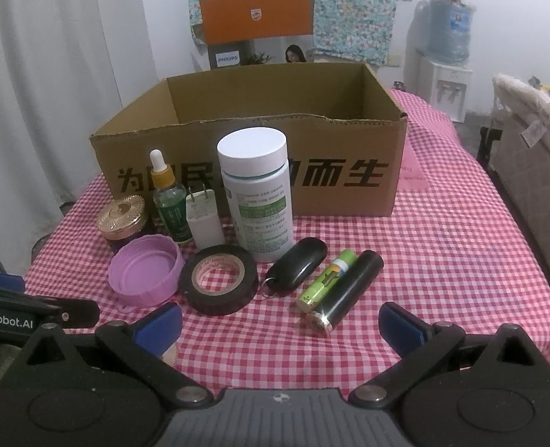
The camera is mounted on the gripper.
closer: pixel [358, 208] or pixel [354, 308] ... pixel [354, 308]
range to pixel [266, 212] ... 23 cm
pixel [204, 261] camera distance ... 25 cm
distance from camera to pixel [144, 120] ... 36 cm
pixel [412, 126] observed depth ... 42 cm
